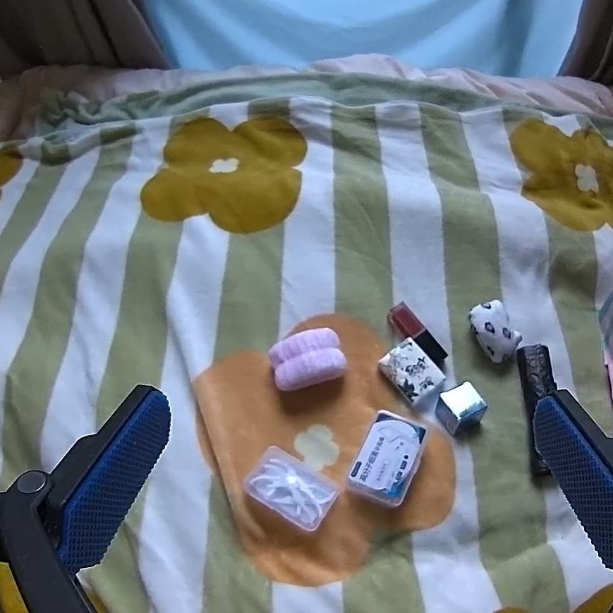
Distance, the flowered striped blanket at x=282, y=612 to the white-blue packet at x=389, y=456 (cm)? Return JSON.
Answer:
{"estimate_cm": 18.7}
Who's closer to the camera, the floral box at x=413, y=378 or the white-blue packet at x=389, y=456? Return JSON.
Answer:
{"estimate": "white-blue packet"}
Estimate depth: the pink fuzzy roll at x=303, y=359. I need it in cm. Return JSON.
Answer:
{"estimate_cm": 45.2}
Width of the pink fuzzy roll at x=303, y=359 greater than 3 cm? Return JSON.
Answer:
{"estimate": true}
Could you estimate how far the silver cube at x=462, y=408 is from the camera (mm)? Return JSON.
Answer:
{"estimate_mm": 427}
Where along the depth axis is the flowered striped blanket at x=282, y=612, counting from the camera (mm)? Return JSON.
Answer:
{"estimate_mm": 306}
